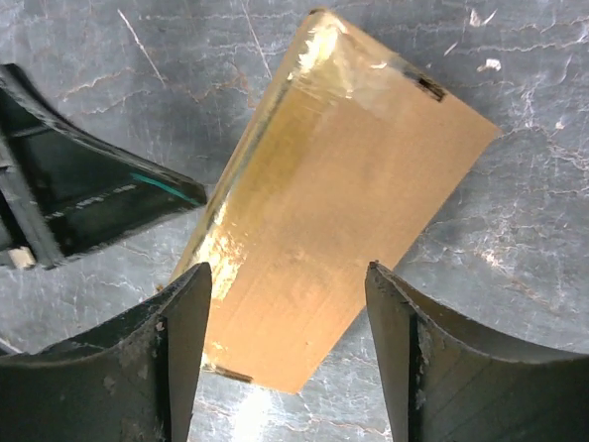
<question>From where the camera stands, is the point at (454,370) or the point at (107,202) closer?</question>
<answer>From the camera's viewpoint, the closer of the point at (454,370) and the point at (107,202) is the point at (454,370).</answer>
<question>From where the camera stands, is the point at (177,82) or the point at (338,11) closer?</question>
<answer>From the camera's viewpoint, the closer of the point at (177,82) and the point at (338,11) is the point at (338,11).</answer>
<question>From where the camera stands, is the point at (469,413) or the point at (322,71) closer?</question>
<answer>From the camera's viewpoint, the closer of the point at (469,413) and the point at (322,71) is the point at (469,413).</answer>
